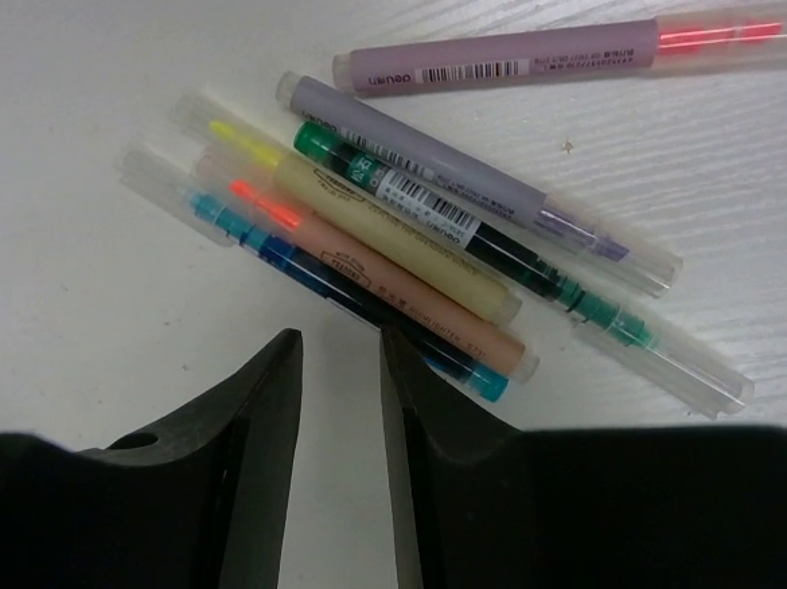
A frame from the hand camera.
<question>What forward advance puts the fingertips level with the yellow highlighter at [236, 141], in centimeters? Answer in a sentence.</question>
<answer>The yellow highlighter at [236, 141] lies ahead of the gripper tips, along the gripper axis, by 5.3 cm.</answer>
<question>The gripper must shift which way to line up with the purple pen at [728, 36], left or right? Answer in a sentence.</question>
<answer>With respect to the fingers, the purple pen at [728, 36] is located on the right.</answer>
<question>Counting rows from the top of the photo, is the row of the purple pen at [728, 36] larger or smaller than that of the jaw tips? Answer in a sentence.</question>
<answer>The row number is smaller for the purple pen at [728, 36].</answer>
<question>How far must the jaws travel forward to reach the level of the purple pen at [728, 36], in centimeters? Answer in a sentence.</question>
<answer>Ignoring sideways offset, the purple pen at [728, 36] is ahead of the fingertips along the tool axis by 3.9 cm.</answer>
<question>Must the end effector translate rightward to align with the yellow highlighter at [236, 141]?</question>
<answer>no</answer>
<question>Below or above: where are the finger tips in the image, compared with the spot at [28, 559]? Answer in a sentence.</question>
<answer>The finger tips appear above the spot at [28, 559] in the image.</answer>
